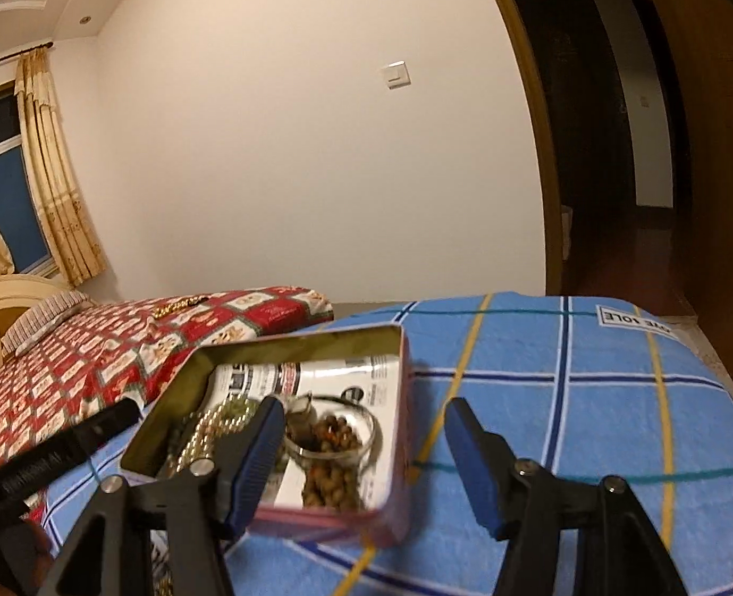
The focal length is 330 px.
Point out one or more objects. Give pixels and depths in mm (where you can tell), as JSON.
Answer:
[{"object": "bead string", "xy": [176, 306]}, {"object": "silver bangle", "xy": [364, 444]}, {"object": "red patterned bedspread", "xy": [131, 346], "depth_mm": 481}, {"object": "pearl necklace", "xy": [194, 436]}, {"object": "open pink tin", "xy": [396, 378]}, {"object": "dark doorway", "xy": [604, 133], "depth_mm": 1813}]

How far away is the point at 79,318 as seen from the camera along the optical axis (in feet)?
3.41

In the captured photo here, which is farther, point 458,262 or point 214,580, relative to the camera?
point 458,262

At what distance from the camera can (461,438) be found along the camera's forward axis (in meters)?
0.10

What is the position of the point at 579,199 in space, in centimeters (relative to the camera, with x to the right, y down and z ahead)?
(170.1, -82.2, 212.7)

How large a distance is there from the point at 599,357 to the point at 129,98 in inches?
101.13

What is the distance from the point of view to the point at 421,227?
125.5 cm

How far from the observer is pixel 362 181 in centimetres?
124.5

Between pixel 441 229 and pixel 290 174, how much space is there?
69.6cm

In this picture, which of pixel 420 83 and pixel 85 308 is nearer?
pixel 420 83

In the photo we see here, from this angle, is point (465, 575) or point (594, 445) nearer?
point (465, 575)

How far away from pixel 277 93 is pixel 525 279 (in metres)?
1.30

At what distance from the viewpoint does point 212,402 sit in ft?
0.88

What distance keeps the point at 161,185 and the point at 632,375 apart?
2239 millimetres

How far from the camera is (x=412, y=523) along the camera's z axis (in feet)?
0.47

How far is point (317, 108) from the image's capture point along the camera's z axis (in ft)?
3.79

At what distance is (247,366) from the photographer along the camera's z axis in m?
0.29

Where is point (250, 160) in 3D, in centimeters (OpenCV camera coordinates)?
(-53.9, -65.7, 137.4)
